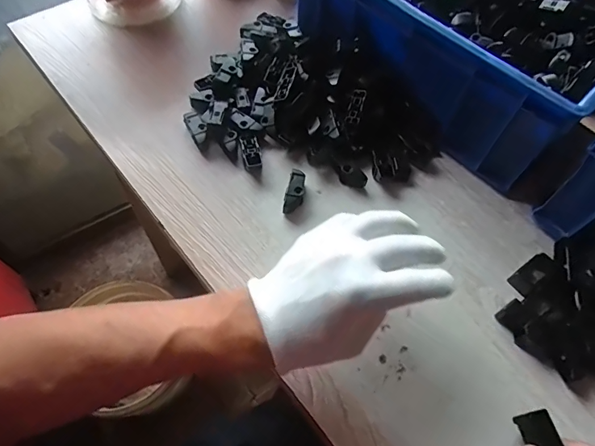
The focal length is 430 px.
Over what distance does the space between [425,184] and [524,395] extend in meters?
0.215

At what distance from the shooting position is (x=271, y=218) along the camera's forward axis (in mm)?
424

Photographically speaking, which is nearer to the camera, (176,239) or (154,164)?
(176,239)

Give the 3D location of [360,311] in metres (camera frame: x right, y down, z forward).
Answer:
(0.042, 0.058, 0.279)

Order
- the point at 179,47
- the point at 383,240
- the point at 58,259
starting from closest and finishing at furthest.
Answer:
the point at 383,240
the point at 179,47
the point at 58,259

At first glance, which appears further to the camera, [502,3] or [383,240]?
[502,3]

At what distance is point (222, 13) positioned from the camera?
0.610m

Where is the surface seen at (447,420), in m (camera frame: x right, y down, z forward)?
(0.119, 0.158, 0.338)

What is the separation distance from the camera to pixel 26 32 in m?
0.539

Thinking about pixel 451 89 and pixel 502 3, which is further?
pixel 502 3

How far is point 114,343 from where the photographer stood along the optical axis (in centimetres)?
29.5

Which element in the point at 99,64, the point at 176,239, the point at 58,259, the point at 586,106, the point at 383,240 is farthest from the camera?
the point at 58,259

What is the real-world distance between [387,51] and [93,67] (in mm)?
343

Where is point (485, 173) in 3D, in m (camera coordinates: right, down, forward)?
(0.202, -0.053, 0.456)

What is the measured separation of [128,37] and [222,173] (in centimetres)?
24.4

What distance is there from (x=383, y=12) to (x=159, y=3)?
1.035ft

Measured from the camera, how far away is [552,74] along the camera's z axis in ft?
1.464

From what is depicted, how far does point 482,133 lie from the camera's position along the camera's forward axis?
0.417 meters

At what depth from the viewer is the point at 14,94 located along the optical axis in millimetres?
1176

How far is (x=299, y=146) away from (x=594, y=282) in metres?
0.299

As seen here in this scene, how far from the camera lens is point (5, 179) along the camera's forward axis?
1155mm

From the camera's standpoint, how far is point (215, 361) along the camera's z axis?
0.293 m

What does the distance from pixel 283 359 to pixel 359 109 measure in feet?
0.895
